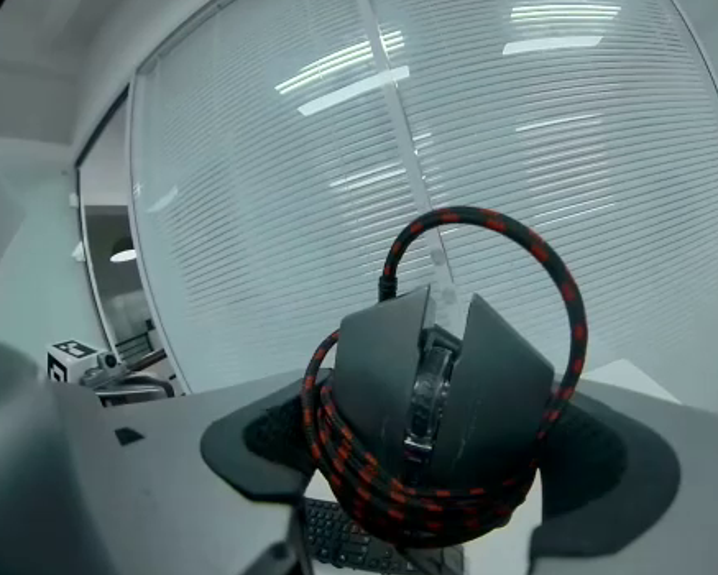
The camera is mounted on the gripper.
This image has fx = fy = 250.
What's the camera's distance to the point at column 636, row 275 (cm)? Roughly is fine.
From the lens, the point at column 636, row 275 is about 42 cm away.
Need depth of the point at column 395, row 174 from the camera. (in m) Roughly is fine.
The camera sees the point at column 395, row 174 at a depth of 0.58 m.
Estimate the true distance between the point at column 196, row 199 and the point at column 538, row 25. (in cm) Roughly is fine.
The distance of the point at column 196, row 199 from the point at column 538, row 25 is about 126 cm.
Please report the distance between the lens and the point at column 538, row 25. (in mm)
The point at column 538, row 25 is at a depth of 338 mm.
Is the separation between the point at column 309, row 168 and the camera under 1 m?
Yes
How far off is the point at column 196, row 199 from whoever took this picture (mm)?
The range from the camera to the point at column 196, row 199 is 830 mm.
